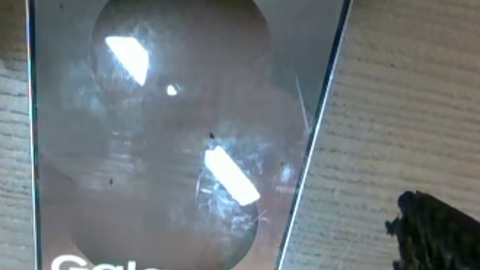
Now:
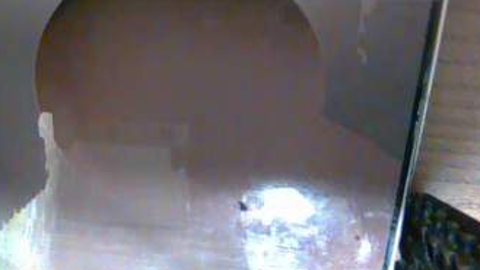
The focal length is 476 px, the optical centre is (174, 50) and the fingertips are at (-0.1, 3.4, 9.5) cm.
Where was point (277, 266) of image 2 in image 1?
[229, 179]
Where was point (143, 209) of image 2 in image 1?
[146, 131]
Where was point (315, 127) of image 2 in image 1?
[262, 90]
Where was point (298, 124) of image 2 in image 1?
[251, 85]
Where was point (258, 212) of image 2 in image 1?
[221, 140]
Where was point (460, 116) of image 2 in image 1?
[355, 93]
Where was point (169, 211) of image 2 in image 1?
[163, 135]
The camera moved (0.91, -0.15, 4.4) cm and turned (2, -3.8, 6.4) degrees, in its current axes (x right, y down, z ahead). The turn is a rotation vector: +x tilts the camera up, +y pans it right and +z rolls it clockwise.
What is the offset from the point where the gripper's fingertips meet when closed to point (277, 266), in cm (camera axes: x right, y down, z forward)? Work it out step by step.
Same point in image 1: (229, 179)
Lens distortion: small
Without the rotation = (229, 179) rotated by (-2, 3.8, -6.4) degrees = (277, 190)
Disparity in y = 190 - 266 = -76 px
Pixels from centre = 190 - 50 = 140 px
Depth = (focal length · move down - pixels from centre · move ahead) / disparity = (476 · (-0.15) - 140 · 4.4) / (-76) = (-71.4 - 616) / (-76) = -687.4 / (-76) = 9.0 cm
Right of the camera = (x - centre x) · depth / focal length = (277 - 174) · 9.0 / 476 = 1.9 cm
Down from the camera = (y - centre y) · depth / focal length = (266 - 50) · 9.0 / 476 = 4.1 cm
From the fingertips = (right, down, depth) - fingertips = (1.9, 4.1, 9.0) - (-0.1, 3.4, 9.5) = (2.0, 0.7, -0.5) cm
Would closing now pinch that exact spot? maybe
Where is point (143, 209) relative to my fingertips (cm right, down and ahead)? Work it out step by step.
Same point in image 1: (146, 131)
Lens distortion: small
Without the rotation = (146, 131) rotated by (-2, 3.8, -6.4) degrees = (188, 149)
Disparity in y = 149 - 209 = -60 px
Pixels from centre = 149 - 50 = 99 px
Depth = (focal length · move down - pixels from centre · move ahead) / disparity = (476 · (-0.15) - 99 · 4.4) / (-60) = (-71.4 - 435.6) / (-60) = -507 / (-60) = 8.4 cm
Right of the camera = (x - centre x) · depth / focal length = (143 - 174) · 8.4 / 476 = -0.5 cm
Down from the camera = (y - centre y) · depth / focal length = (209 - 50) · 8.4 / 476 = 2.8 cm
From the fingertips = (right, down, depth) - fingertips = (-0.5, 2.8, 8.4) - (-0.1, 3.4, 9.5) = (-0.4, -0.6, -1.1) cm
Would closing now pinch that exact spot? yes
